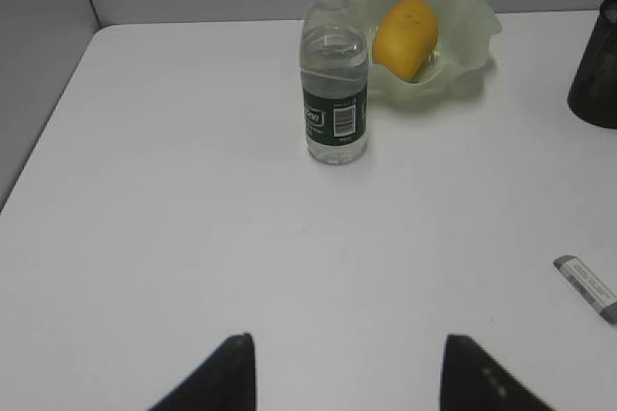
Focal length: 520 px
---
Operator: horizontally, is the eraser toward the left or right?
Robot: right
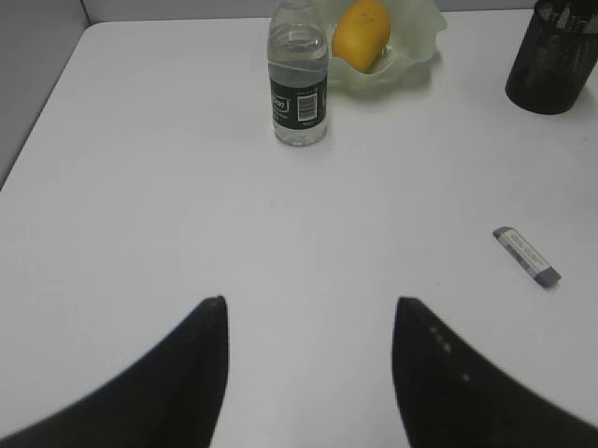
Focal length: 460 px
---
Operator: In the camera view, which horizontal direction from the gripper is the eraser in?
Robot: right
